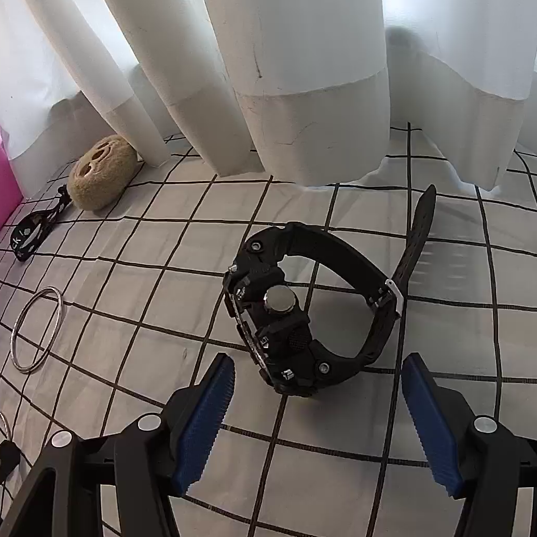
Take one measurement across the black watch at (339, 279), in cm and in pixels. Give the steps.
Actual size ~ 5.7 cm
Endpoints: (326, 230), (362, 367)
Size in pixels = sqrt((362 - 326)**2 + (367 - 230)**2) = 142 px
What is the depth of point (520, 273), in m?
0.15
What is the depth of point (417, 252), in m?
0.15
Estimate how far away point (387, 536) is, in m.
0.10
